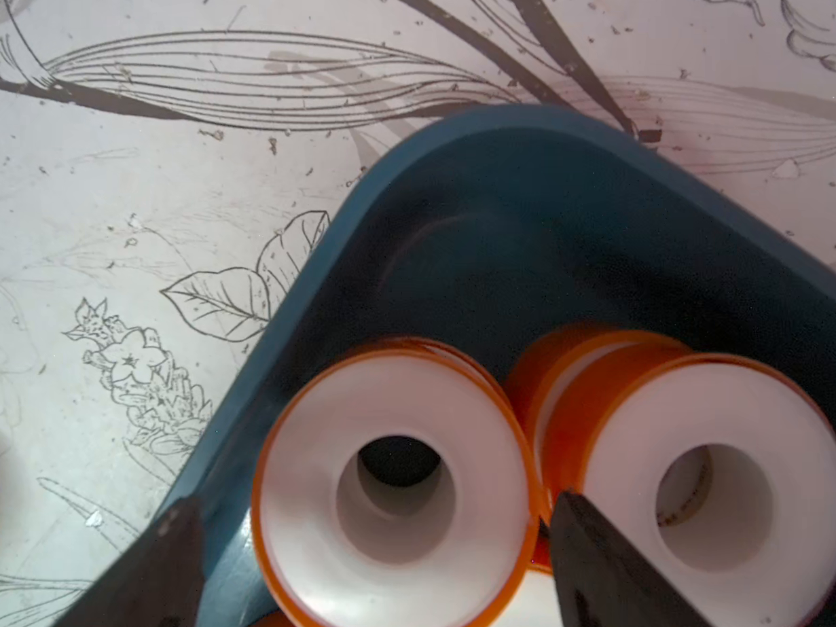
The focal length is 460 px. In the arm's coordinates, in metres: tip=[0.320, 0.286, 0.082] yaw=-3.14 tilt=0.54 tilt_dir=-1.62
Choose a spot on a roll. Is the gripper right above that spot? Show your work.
Roll: pixel (391, 567)
Spot straight below the gripper: (374, 430)
Offset right in the image ≈ 0.004 m
Offset up in the image ≈ -0.019 m
Image right, in the arm's axes = (cos(yaw), sin(yaw)) = (cos(-3.14), sin(-3.14)) = (-1.000, -0.002)
Image up, in the arm's axes = (-sin(yaw), cos(yaw)) = (0.002, -1.000)
Move = offset right × image right + offset up × image up = 0.004 × (-1.000, -0.002) + (-0.019) × (0.002, -1.000) = (-0.004, 0.019) m
Goal = tip + move = (0.320, 0.286) + (-0.004, 0.019) = (0.316, 0.305) m
Length of the move = √((-0.004)² + 0.019²) = 0.019 m
Lined up (within 0.02 m)? 0.019 < 0.02, so yes
